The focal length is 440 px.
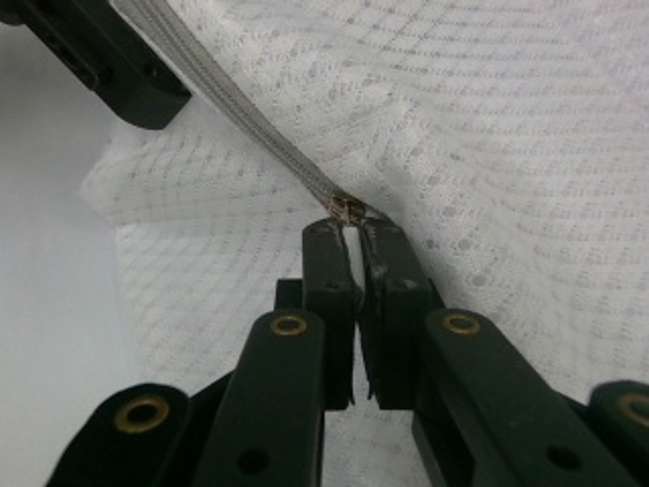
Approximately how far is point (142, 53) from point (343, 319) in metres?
0.087

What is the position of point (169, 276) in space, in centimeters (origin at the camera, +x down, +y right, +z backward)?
(1.1, -5.1, -14.4)

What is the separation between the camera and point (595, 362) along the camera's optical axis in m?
0.090

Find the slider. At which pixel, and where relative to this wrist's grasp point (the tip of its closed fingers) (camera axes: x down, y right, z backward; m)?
[347, 210], offset (-0.014, -0.003, 0.012)

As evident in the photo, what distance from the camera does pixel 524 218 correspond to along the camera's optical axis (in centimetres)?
11.1

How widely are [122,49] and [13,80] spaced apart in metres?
0.154

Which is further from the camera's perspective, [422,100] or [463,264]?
[422,100]

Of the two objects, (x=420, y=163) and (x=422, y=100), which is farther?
(x=422, y=100)

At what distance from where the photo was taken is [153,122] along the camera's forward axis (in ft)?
0.414

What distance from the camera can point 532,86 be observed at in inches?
5.07

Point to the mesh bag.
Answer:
(554,151)

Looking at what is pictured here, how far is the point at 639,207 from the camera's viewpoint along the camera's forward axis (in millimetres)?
108

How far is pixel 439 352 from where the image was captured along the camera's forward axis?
6.5 centimetres

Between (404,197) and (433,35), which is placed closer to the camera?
(404,197)

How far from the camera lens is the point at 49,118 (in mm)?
198

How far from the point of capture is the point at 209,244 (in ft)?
0.472

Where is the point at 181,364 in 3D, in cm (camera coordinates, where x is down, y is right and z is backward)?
(3.6, -4.3, -13.1)

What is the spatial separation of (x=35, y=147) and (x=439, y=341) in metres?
0.202

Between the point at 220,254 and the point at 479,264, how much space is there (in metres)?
0.082
